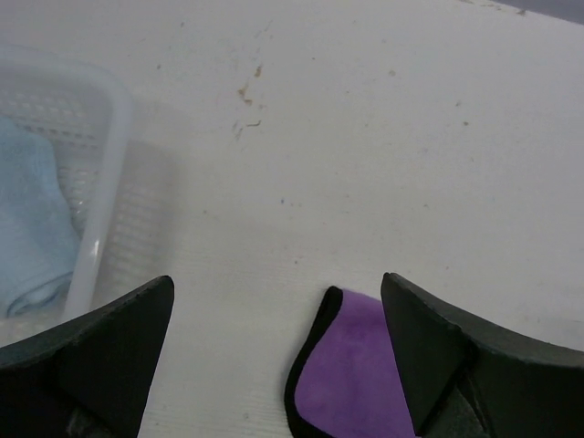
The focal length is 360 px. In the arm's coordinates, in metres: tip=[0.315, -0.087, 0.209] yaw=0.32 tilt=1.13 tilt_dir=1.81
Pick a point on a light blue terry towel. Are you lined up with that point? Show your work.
Light blue terry towel: at (39, 241)
Going straight down, the gripper lands at: (253, 306)
Gap right in the image ≈ -0.158 m
Gap up in the image ≈ 0.041 m
Image right, in the arm's axes = (cos(yaw), sin(yaw)) = (cos(0.32), sin(0.32)) = (0.949, 0.315)
Image up, in the arm's axes = (-sin(yaw), cos(yaw)) = (-0.315, 0.949)
Move = gap right × image right + gap up × image up = -0.158 × (0.949, 0.315) + 0.041 × (-0.315, 0.949) = (-0.163, -0.011) m
Goal = tip + move = (0.315, -0.087) + (-0.163, -0.011) = (0.152, -0.098) m
Distance to move = √((-0.163)² + (-0.011)²) = 0.163 m
Lined up (within 0.02 m)? 0.163 ≥ 0.02, so no
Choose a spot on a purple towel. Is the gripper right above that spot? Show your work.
Purple towel: at (343, 387)
Going straight down, the gripper lands at: (253, 306)
Gap right in the image ≈ 0.085 m
Gap up in the image ≈ -0.072 m
Image right, in the arm's axes = (cos(yaw), sin(yaw)) = (cos(0.32), sin(0.32)) = (0.949, 0.315)
Image up, in the arm's axes = (-sin(yaw), cos(yaw)) = (-0.315, 0.949)
Move = gap right × image right + gap up × image up = 0.085 × (0.949, 0.315) + (-0.072) × (-0.315, 0.949) = (0.103, -0.042) m
Goal = tip + move = (0.315, -0.087) + (0.103, -0.042) = (0.418, -0.129) m
Distance to move = √(0.103² + (-0.042)²) = 0.111 m
Lined up (within 0.02 m)? 0.111 ≥ 0.02, so no
